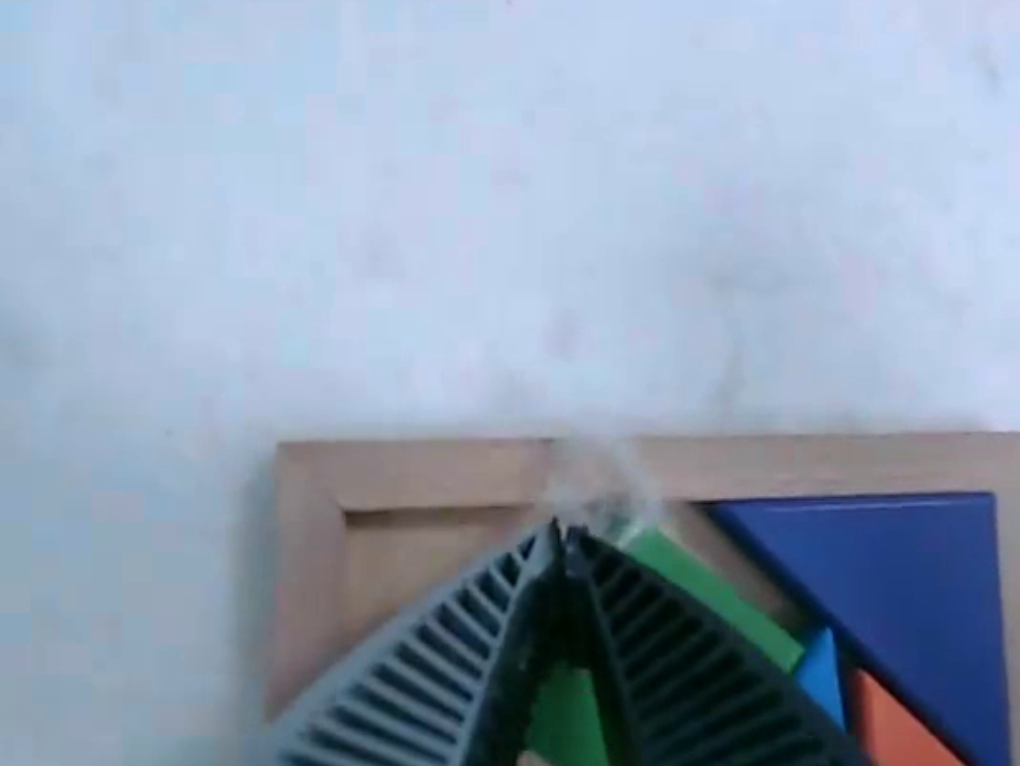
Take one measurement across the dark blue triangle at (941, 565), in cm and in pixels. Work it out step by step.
Real span: about 3.0 cm
Edges: (855, 654), (995, 512)
Span in pixels = sqrt((995 - 855)^2 + (654 - 512)^2) = 199 px
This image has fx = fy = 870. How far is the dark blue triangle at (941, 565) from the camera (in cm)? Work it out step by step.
Depth = focal length * real span / span in pixels = 870 * 3.0 / 199 = 13.1 cm
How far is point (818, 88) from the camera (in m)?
0.13
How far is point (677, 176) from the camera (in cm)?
12.9
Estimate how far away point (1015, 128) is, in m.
0.14
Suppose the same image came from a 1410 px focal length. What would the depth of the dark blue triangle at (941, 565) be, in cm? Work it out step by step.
Depth = focal length * real span / span in pixels = 1410 * 3.0 / 199 = 21.3 cm
